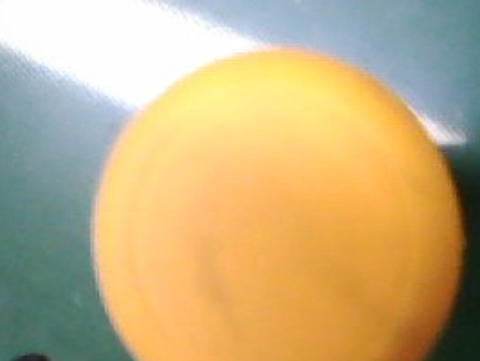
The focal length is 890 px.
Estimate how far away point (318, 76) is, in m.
0.099
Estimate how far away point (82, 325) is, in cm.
16.5
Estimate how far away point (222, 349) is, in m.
0.096
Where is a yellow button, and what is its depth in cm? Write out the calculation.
Location: (280, 222)
Edge pixels: (131, 353), (425, 132)
Apparent span = √((425 - 131)² + (353 - 132)²) = 368 px
Physical span ≈ 4.1 cm
Depth = focal length · physical span / apparent span = 890 · 4.1 / 368 = 9.9 cm
